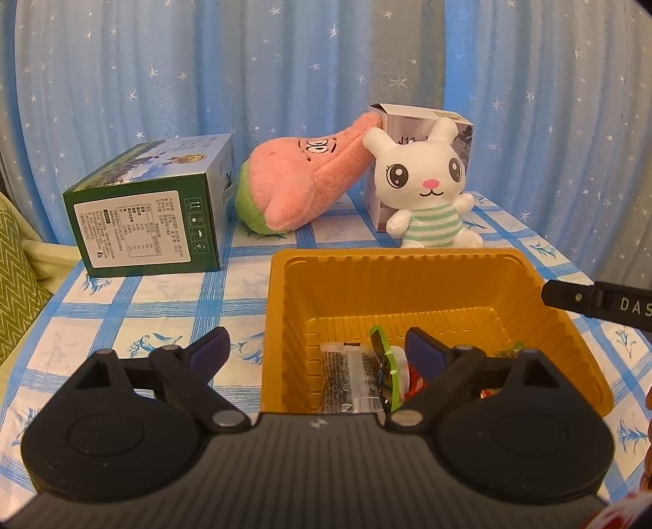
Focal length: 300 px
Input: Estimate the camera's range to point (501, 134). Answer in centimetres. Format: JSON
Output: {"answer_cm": 58.2}
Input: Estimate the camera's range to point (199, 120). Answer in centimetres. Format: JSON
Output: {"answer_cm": 62.5}
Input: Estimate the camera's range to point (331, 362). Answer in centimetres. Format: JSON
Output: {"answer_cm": 23.8}
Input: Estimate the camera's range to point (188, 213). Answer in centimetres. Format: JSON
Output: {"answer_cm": 32.7}
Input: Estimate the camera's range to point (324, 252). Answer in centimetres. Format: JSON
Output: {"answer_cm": 28.5}
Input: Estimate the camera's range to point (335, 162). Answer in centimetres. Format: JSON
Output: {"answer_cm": 41.6}
